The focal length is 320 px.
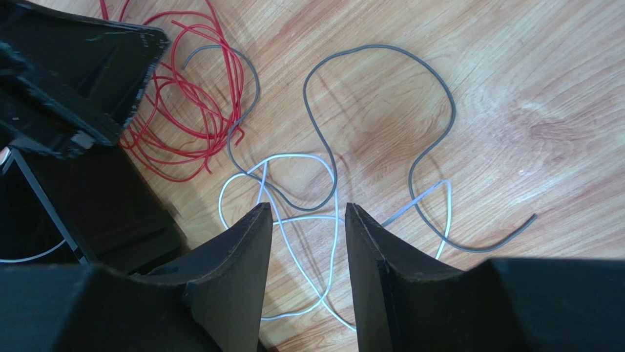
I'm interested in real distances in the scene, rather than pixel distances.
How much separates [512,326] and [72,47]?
0.207 meters

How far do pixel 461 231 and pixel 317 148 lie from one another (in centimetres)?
10.7

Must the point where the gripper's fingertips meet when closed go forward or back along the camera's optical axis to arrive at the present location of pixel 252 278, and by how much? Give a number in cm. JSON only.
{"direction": "back", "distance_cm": 5.0}

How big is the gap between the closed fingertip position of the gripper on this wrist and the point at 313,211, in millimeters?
81

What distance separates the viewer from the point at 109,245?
0.704 feet

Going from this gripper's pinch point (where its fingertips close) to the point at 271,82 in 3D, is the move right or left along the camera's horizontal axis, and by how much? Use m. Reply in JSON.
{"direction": "left", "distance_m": 0.025}

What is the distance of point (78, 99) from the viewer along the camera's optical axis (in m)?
0.151

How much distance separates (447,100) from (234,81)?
14.6 cm

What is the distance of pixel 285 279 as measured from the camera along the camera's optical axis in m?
0.252

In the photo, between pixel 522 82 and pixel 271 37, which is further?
pixel 271 37

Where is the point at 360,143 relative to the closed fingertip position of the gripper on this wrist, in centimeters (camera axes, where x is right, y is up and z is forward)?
(3.5, 3.8, 5.8)

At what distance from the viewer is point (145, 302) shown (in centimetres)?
4.3

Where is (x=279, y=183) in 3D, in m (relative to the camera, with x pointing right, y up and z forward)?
(-0.022, -0.006, 0.235)

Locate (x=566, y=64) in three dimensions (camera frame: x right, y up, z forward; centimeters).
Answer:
(13.3, 5.7, 16.0)

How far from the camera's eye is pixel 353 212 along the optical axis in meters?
0.127

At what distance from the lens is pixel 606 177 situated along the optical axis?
165mm

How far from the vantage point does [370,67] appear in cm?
19.5

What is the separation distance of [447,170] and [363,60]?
86 mm

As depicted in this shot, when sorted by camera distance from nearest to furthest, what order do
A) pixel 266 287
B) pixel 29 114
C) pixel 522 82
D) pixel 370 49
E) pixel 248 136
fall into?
1. pixel 29 114
2. pixel 522 82
3. pixel 370 49
4. pixel 248 136
5. pixel 266 287

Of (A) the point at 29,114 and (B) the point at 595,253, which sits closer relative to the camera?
(A) the point at 29,114

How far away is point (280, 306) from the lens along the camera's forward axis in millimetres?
260

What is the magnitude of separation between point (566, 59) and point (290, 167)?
0.556 feet

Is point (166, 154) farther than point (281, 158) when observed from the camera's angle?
Yes

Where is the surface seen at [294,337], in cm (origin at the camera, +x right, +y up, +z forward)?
(-1.2, -13.6, 26.2)

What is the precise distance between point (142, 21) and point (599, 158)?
318mm

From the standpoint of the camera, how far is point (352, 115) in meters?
0.205

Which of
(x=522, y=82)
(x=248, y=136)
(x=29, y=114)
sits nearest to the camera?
(x=29, y=114)
